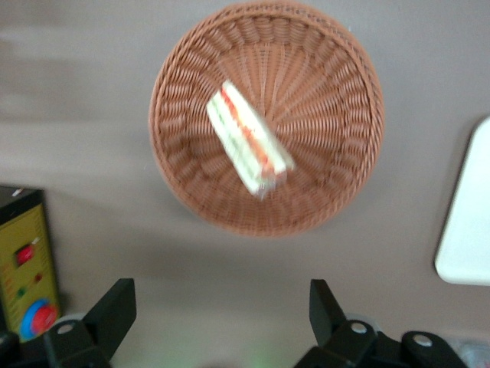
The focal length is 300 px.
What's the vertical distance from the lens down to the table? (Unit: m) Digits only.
0.430
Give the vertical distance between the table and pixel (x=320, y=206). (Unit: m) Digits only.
0.043
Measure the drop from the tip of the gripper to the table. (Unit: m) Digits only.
0.294
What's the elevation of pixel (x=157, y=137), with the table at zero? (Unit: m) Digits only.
0.054
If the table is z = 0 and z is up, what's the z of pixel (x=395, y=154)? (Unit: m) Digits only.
0.000
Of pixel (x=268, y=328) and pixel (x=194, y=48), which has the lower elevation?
pixel (x=268, y=328)
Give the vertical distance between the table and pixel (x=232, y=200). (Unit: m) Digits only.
0.017
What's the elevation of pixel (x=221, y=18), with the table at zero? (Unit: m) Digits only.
0.050
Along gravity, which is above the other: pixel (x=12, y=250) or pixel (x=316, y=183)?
pixel (x=12, y=250)
